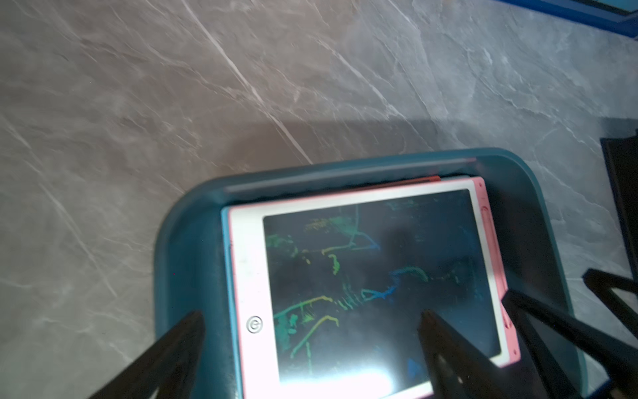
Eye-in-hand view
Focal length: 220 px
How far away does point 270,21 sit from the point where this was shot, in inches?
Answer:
approx. 10.6 in
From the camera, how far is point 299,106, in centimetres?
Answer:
approx. 26.3 cm
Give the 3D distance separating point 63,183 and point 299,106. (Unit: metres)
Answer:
approx. 0.238 m
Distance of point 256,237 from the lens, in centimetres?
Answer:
approx. 20.2 cm
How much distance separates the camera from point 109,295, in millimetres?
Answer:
approx. 199 mm
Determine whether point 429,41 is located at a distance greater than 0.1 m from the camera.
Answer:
yes
